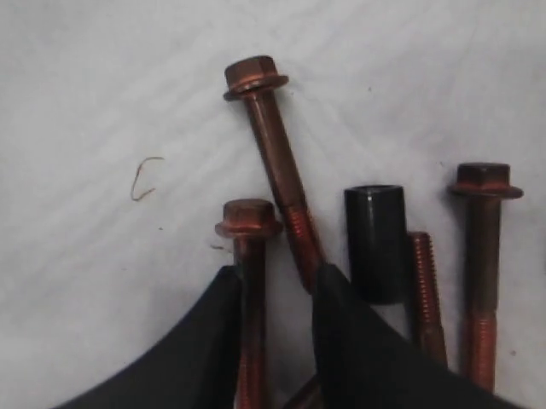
depth reading for the black sleeve seen at (375, 242)	120 mm.
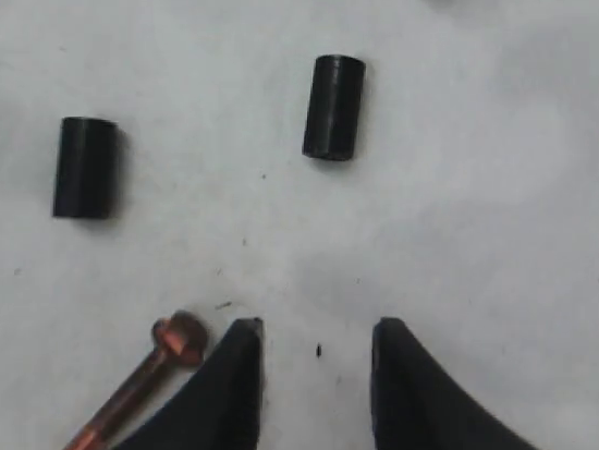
depth reading for the black sleeve seen at (332, 106)	184 mm.
